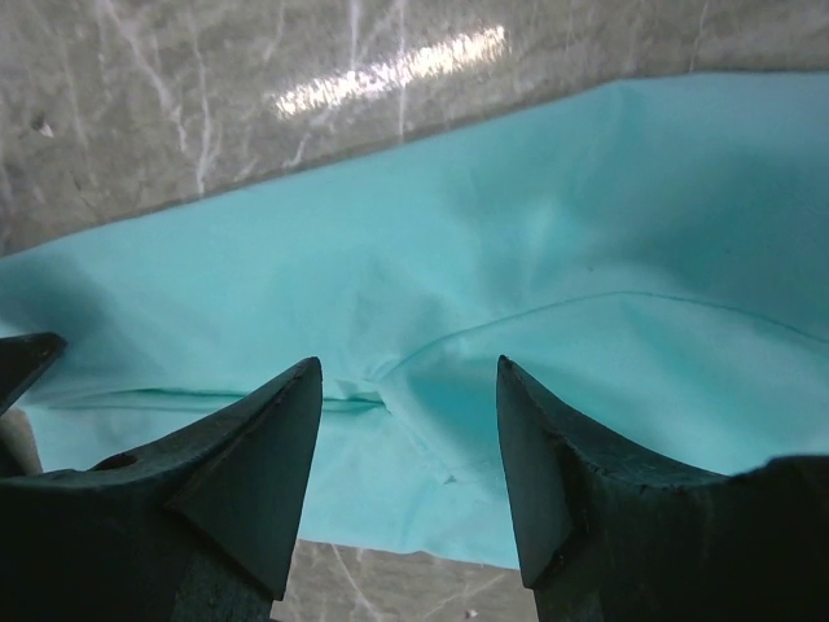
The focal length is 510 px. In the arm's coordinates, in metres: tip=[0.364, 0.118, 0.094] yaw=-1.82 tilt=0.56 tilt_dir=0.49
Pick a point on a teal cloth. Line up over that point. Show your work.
Teal cloth: pixel (623, 236)
Where the gripper would land: (484, 275)
Offset right in the picture: about 0.051 m
Offset up in the picture: about 0.024 m
Picture right, in the arm's axes = (cos(yaw), sin(yaw)) = (cos(-1.82), sin(-1.82)) = (-0.247, -0.969)
Picture up, in the arm's axes = (-sin(yaw), cos(yaw)) = (0.969, -0.247)
Move = offset right * picture right + offset up * picture up = 0.051 * (-0.247, -0.969) + 0.024 * (0.969, -0.247) = (0.011, -0.055) m
Goal = tip + move = (0.364, 0.118) + (0.011, -0.055) = (0.375, 0.063) m
Distance to move = sqrt(0.011^2 + (-0.055)^2) = 0.056 m
Lined up before moving (within 0.02 m)? 0.056 >= 0.02, so no
